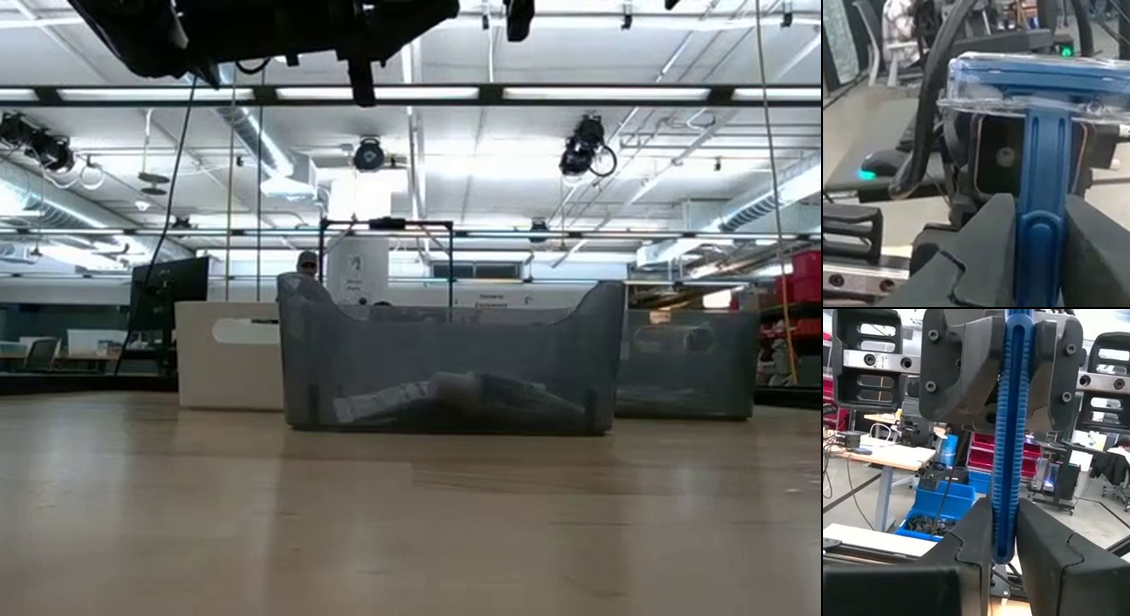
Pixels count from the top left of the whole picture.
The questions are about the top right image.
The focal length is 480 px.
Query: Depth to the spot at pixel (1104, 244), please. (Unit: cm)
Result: 7.9
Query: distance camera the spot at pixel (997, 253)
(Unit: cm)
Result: 7.6
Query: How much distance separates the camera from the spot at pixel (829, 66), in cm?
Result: 513.8
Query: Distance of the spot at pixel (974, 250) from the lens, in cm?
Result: 7.6
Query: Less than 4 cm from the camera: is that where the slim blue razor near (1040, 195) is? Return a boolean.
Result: False
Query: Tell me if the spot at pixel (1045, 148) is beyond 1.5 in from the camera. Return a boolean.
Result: True
